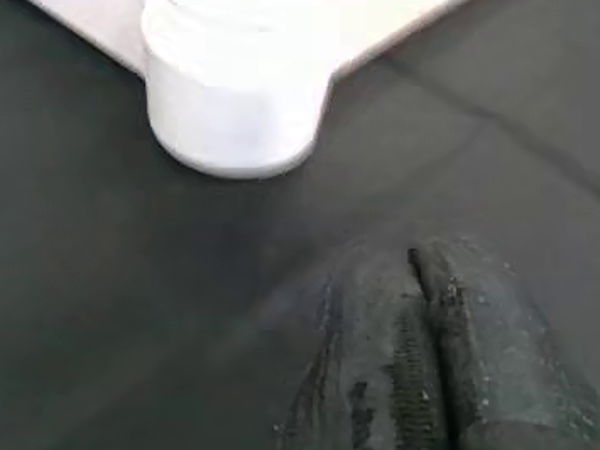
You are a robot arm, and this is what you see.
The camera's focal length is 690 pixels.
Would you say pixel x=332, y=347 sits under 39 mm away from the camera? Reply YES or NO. NO
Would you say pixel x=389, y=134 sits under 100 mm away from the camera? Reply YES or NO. NO
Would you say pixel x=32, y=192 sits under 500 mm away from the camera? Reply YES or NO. YES
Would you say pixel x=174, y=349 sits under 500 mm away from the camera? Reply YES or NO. YES
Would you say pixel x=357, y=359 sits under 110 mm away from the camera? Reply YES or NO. YES
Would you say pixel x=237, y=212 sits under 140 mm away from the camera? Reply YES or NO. NO
